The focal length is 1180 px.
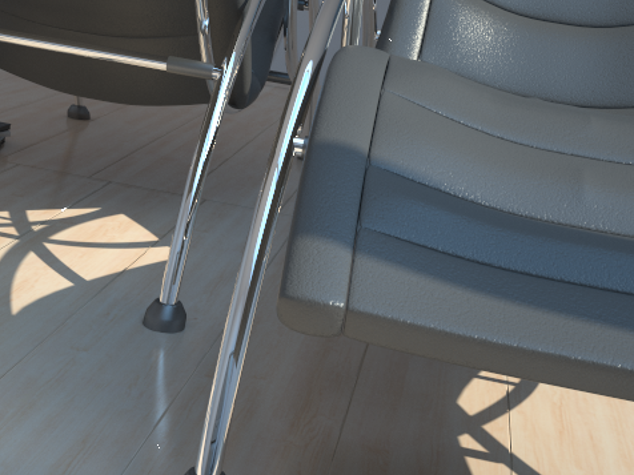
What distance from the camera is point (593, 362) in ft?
3.85

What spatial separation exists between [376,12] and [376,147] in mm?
1090

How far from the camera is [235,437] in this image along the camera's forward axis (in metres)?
1.67

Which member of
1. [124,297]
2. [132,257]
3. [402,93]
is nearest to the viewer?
[402,93]

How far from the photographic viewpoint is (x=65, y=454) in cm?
154

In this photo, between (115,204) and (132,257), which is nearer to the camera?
(132,257)

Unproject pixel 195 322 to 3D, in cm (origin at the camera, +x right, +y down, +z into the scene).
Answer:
(-22, 15, 210)

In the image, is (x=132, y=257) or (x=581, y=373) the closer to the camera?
(x=581, y=373)

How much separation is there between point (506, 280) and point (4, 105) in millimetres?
2832

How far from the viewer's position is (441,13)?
2.37 metres

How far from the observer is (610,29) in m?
2.39

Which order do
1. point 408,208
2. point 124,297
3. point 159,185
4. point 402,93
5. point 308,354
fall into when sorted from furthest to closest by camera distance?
1. point 159,185
2. point 124,297
3. point 308,354
4. point 402,93
5. point 408,208

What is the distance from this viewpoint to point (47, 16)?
2.40 metres

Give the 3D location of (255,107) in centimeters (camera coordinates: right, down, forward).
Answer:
(-24, -51, 458)

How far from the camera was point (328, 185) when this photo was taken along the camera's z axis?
4.40ft

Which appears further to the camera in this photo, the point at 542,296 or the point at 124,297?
the point at 124,297

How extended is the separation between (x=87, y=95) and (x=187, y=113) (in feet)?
5.02

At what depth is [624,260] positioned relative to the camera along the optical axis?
131cm

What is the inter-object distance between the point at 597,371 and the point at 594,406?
87 centimetres

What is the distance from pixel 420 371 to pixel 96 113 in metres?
2.17

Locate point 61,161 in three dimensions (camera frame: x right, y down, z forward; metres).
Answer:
(-0.68, -0.20, 3.15)

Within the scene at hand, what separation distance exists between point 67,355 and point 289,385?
35 centimetres

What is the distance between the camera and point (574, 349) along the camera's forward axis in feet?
3.89
